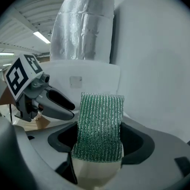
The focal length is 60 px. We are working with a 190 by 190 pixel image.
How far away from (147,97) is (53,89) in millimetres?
345

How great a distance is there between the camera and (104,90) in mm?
329

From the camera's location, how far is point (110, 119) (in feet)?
0.253

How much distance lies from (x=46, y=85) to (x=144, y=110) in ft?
1.202

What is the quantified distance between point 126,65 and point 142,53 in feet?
0.344

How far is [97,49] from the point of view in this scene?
27.5 cm

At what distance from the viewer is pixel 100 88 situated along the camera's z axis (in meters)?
0.319

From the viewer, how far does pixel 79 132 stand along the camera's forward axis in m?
0.072

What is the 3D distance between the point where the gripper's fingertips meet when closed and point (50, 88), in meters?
0.156

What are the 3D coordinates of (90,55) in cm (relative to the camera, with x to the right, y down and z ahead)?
(-2.5, -23.4, 28.8)

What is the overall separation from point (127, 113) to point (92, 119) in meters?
0.276

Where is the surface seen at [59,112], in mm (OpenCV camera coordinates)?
(-84, 41, 116)

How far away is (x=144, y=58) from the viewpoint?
0.533 ft

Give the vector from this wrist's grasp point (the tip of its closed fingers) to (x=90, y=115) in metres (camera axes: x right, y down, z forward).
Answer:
(-0.005, -0.022, -0.025)

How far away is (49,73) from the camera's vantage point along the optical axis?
8.25 inches

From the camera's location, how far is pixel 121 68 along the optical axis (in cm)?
29.1

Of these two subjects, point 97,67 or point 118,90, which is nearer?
point 97,67

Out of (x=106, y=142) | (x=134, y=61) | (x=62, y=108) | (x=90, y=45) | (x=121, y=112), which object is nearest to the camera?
(x=106, y=142)

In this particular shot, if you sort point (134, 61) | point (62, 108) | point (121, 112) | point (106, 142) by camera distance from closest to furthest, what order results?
point (106, 142)
point (121, 112)
point (62, 108)
point (134, 61)

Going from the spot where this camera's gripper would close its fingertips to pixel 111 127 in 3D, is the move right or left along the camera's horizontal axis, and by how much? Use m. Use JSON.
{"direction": "right", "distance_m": 0.024}

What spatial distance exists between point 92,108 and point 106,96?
0.032 meters

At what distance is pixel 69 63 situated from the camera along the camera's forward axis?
220 mm

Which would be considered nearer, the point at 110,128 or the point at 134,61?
the point at 110,128

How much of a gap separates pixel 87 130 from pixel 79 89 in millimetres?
238

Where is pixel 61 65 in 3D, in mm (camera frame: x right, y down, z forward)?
(-150, -128, 213)

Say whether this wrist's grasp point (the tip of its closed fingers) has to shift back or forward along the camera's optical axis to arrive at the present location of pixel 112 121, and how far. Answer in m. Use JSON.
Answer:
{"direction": "back", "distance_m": 0.030}

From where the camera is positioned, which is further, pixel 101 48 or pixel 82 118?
pixel 101 48
